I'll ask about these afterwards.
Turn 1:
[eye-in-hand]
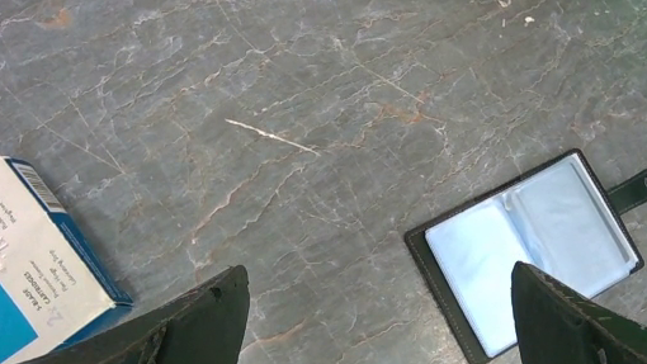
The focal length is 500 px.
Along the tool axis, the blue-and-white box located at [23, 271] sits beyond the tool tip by 0.07 meters.
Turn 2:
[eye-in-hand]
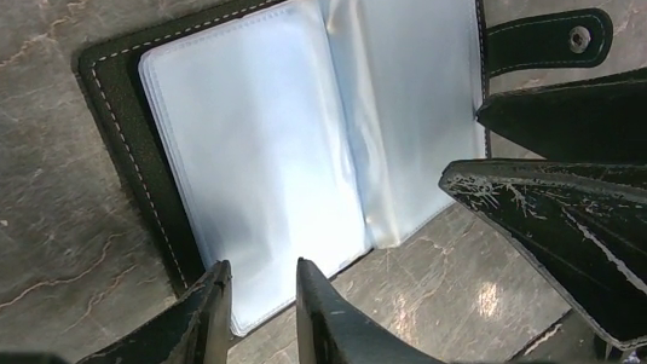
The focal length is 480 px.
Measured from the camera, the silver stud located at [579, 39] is 0.18 meters away.
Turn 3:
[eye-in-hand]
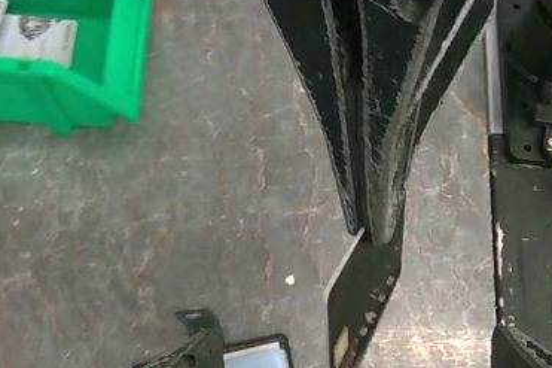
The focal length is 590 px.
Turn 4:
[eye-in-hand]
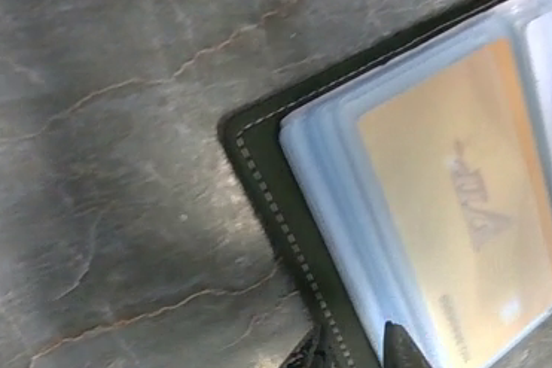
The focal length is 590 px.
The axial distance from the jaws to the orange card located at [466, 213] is 0.04 meters.
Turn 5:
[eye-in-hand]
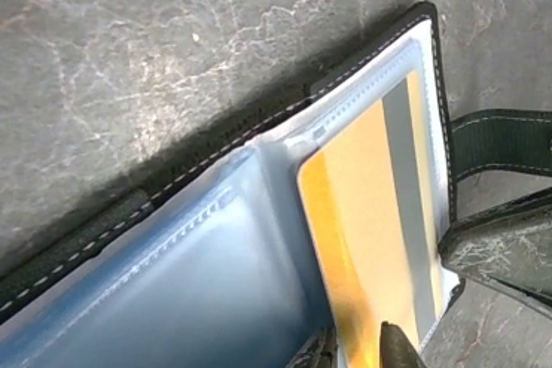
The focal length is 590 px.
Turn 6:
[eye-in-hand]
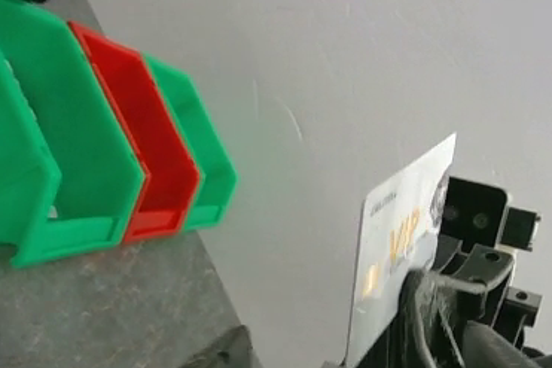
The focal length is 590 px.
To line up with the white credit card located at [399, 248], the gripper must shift right.
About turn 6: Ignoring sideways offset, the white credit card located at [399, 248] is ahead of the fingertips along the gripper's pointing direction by 0.04 meters.
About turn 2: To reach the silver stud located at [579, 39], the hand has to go right.
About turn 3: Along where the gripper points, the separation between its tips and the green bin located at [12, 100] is 0.26 meters.
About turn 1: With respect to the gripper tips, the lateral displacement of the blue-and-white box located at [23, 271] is 0.20 meters to the left.
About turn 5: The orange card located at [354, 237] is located 0.03 meters from the end effector's fingertips.
